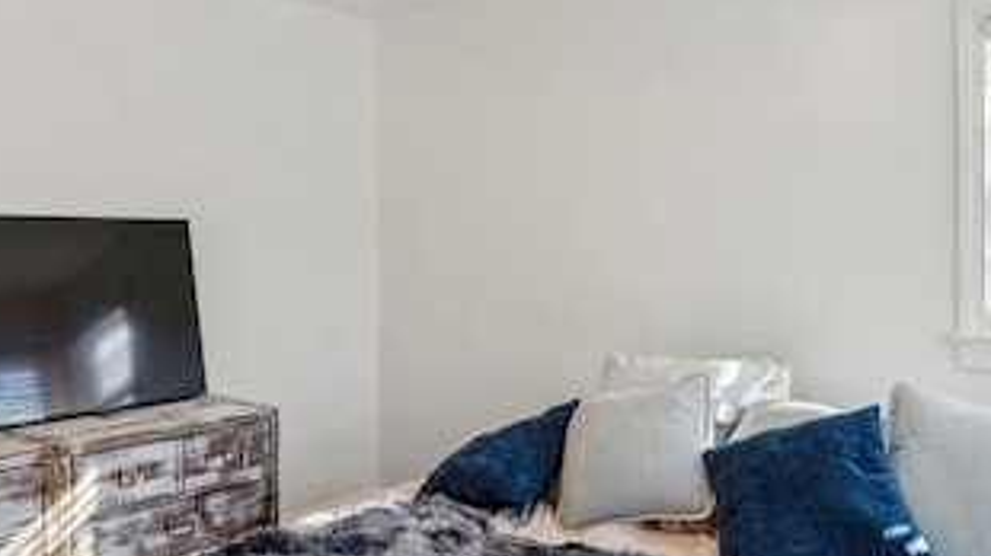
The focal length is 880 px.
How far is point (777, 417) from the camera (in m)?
2.586
